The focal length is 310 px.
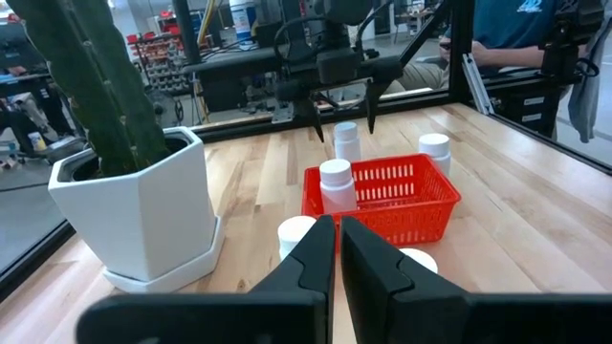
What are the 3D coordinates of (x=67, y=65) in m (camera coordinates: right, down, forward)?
(-0.200, -0.091, 0.254)

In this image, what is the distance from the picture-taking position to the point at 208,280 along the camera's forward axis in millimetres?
337

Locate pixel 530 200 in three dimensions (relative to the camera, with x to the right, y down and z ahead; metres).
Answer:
(0.263, 0.029, 0.365)

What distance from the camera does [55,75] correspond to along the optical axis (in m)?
0.256

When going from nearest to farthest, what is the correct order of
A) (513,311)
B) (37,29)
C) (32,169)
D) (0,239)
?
(513,311) < (37,29) < (0,239) < (32,169)

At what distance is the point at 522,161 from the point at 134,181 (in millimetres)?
505

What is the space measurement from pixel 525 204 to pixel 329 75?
11.10 inches

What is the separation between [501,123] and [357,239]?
2.083 ft

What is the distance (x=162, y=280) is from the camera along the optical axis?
1.065ft

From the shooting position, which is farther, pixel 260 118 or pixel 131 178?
pixel 260 118

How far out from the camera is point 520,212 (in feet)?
1.140

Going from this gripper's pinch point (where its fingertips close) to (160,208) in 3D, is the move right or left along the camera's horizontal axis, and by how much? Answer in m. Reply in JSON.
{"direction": "left", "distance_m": 0.152}

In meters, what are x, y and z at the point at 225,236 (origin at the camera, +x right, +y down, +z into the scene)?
(-0.110, 0.080, 0.406)

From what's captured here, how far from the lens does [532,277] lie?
0.889 feet

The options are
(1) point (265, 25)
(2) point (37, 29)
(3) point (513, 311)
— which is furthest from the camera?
(1) point (265, 25)

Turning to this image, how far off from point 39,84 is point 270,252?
152.62 inches

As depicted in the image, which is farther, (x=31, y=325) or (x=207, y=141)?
(x=207, y=141)

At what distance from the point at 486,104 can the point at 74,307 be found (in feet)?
2.538

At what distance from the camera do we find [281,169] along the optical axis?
56.9 centimetres

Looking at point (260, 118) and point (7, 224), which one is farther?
point (7, 224)

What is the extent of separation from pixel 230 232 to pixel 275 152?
0.268 m

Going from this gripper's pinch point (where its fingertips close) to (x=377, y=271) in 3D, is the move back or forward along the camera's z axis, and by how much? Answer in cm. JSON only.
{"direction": "back", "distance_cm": 4.3}

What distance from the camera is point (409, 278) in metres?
0.063

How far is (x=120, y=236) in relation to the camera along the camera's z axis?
0.983 ft

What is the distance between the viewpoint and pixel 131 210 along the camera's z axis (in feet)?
0.919

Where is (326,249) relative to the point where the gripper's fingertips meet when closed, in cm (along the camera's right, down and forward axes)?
(-0.6, 0.0, -3.2)

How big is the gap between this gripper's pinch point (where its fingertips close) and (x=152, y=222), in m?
0.245
